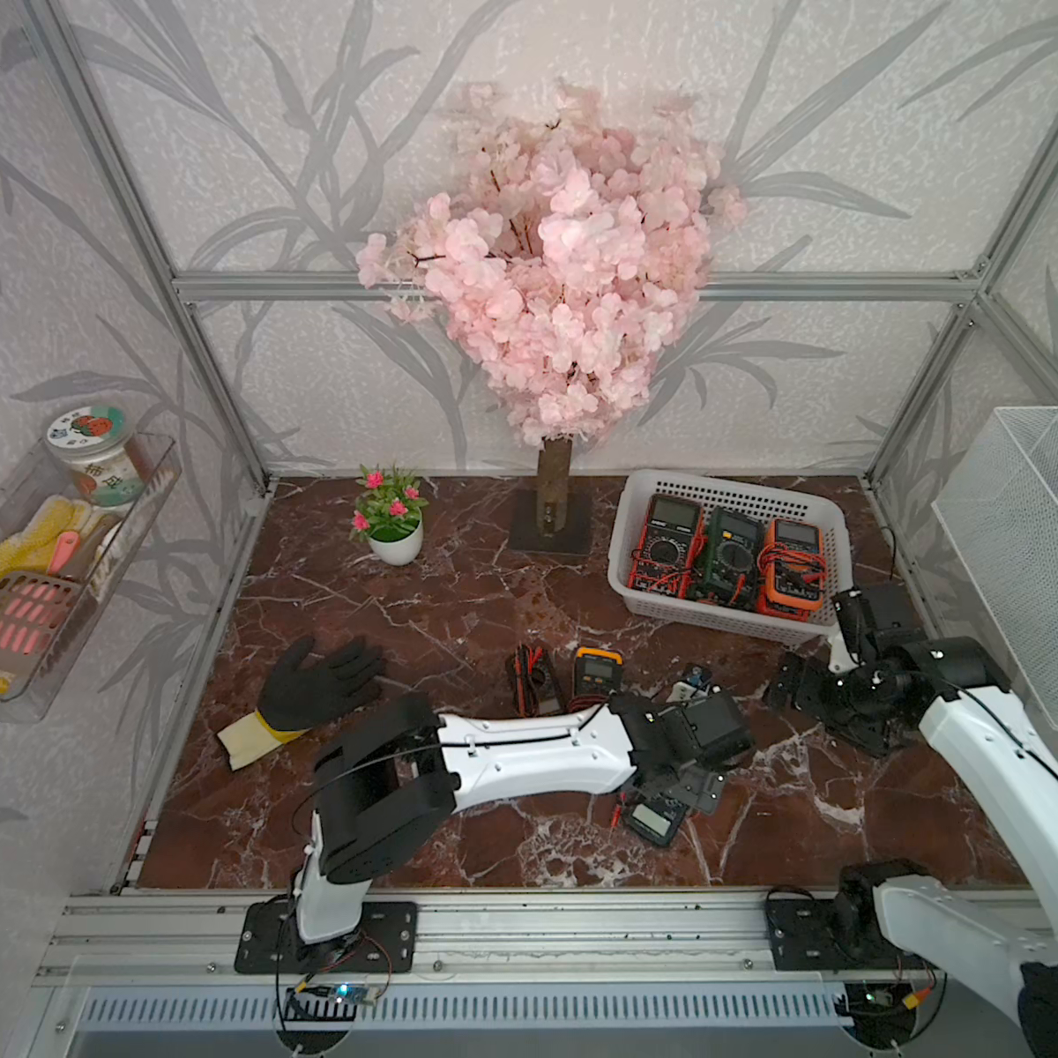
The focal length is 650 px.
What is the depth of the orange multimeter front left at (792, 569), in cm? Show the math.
Physical size ≈ 10.1 cm
Edges: (757, 569), (827, 569)
Size in the image = 827 - 757 = 70 px
Depth = focal length × physical size / size in the image = 650 × 10.1 / 70 = 93.8 cm
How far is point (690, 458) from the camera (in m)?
1.246
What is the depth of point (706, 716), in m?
0.631
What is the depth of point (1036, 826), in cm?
44.7
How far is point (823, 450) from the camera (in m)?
1.242
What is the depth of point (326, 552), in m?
1.124
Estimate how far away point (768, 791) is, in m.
0.865
